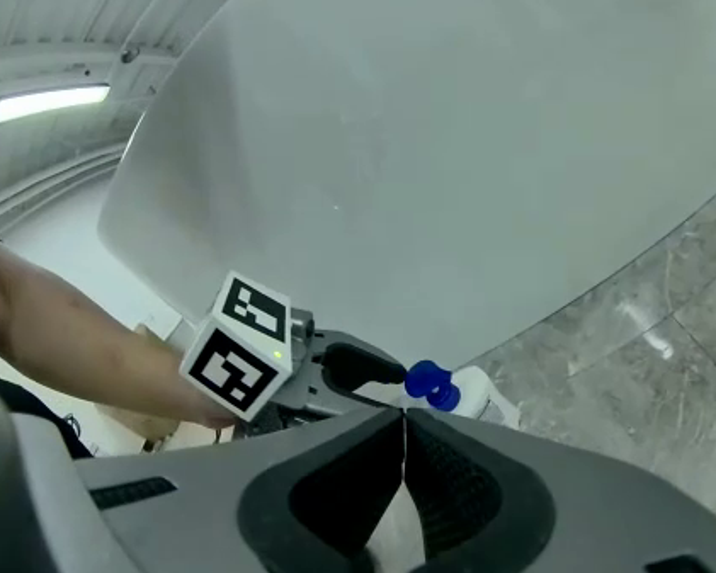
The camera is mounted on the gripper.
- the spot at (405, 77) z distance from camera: 25.2 cm
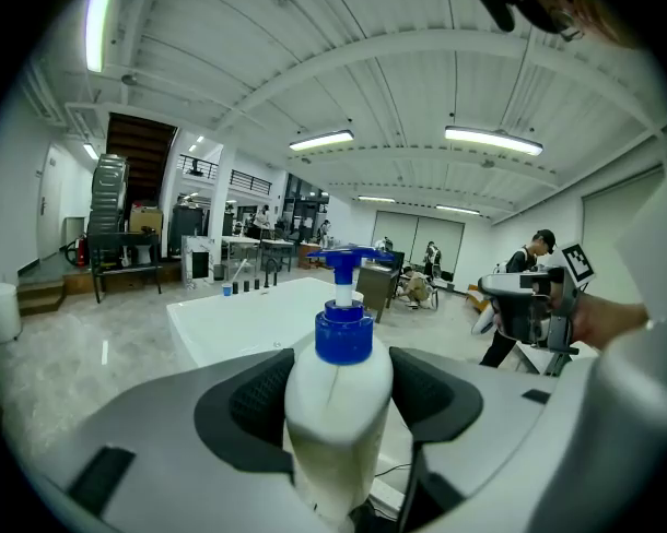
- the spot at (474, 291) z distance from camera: 387.3 cm
